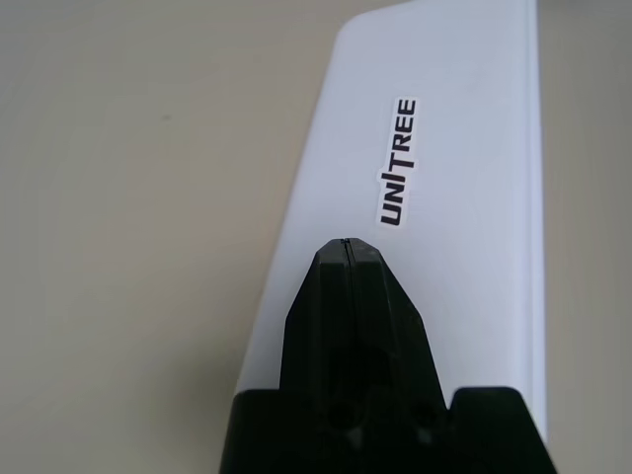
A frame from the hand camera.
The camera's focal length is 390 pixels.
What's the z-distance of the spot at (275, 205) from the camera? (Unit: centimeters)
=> 17.1
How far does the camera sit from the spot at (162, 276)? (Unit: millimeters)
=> 162
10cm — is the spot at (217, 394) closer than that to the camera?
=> no
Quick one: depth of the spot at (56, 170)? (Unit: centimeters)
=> 19.2
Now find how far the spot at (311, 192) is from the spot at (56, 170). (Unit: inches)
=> 5.4
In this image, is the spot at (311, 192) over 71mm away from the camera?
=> yes
